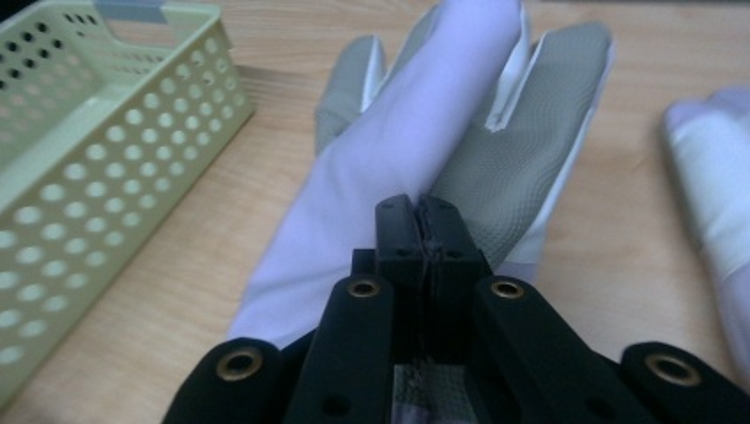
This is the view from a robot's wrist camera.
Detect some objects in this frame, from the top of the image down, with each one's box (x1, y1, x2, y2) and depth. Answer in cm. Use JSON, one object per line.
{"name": "green plastic basket", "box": [0, 0, 253, 406], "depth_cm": 21.3}
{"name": "purple and white cloth", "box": [663, 87, 750, 389], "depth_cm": 19.9}

